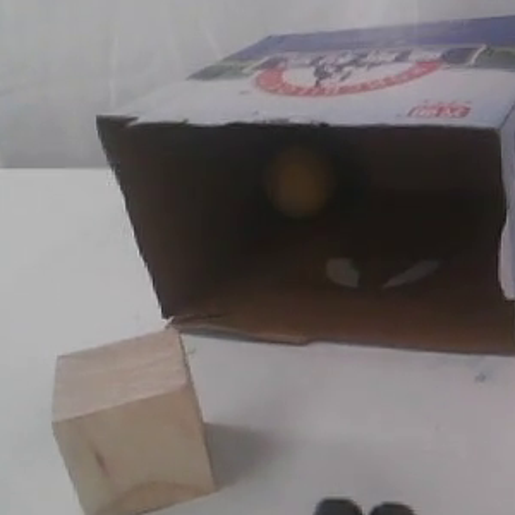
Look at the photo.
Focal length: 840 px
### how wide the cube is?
Roughly 63mm.

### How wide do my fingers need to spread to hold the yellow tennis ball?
Maybe 51mm.

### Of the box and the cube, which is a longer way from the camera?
That's the box.

